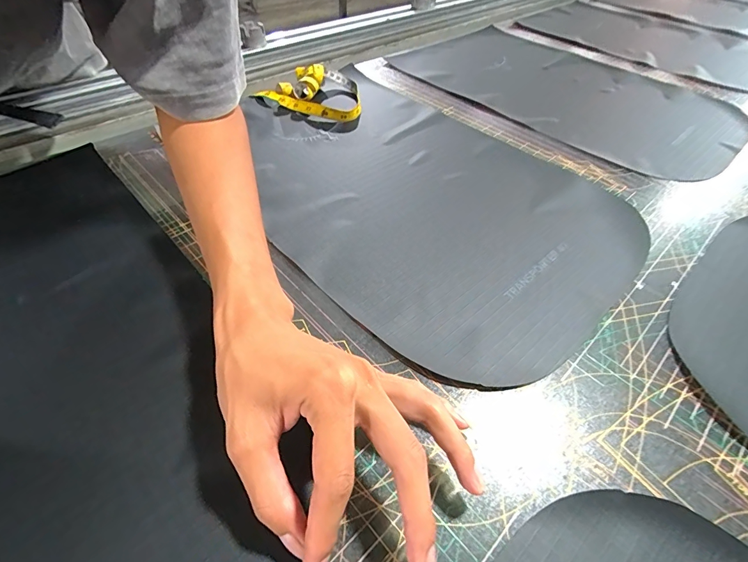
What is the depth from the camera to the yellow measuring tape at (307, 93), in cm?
54.9
